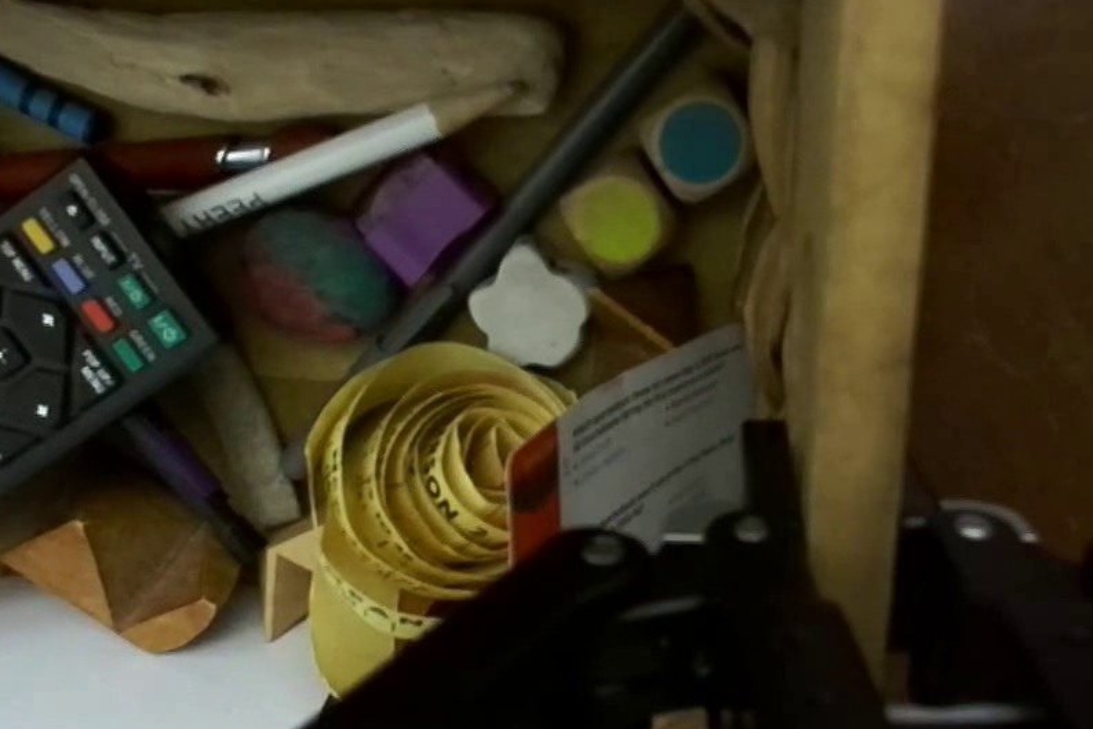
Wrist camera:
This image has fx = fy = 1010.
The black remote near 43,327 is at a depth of 20.3 centimetres.
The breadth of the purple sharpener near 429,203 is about 2.5 centimetres.
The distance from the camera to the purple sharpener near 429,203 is 21.7 centimetres.
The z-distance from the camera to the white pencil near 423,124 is 21.2 centimetres.
